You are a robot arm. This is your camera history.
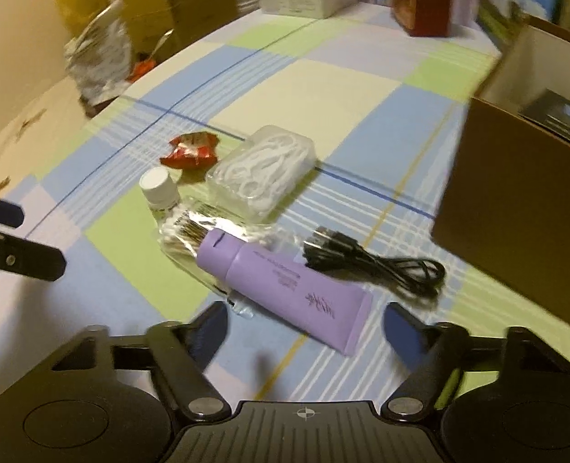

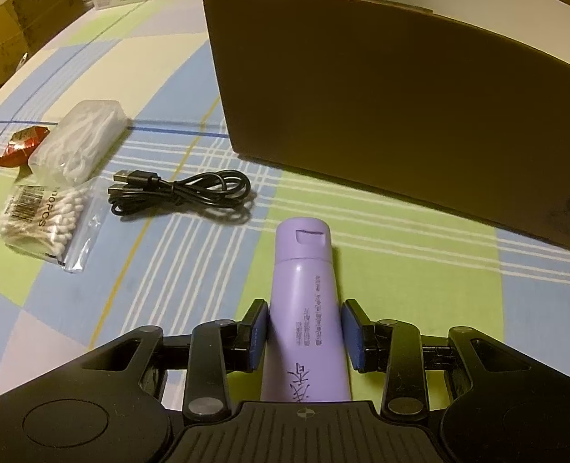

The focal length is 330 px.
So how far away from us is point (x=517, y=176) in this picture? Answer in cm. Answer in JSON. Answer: {"estimate_cm": 15.2}
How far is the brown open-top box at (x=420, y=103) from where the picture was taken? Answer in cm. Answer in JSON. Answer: {"estimate_cm": 14.5}
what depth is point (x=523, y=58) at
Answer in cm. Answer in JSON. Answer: {"estimate_cm": 10.1}
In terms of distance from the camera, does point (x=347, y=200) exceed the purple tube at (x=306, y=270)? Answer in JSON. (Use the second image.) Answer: {"estimate": true}
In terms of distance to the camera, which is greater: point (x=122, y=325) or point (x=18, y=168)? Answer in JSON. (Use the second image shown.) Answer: {"estimate": "point (x=18, y=168)"}
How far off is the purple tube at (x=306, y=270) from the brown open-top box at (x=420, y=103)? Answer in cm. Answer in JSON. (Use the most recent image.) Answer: {"estimate_cm": 9.5}
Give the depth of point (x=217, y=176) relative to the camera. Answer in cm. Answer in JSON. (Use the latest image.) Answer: {"estimate_cm": 20.3}
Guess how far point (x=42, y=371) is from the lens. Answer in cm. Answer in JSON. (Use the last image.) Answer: {"estimate_cm": 15.3}
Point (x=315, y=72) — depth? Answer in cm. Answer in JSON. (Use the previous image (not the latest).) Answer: {"estimate_cm": 39.1}
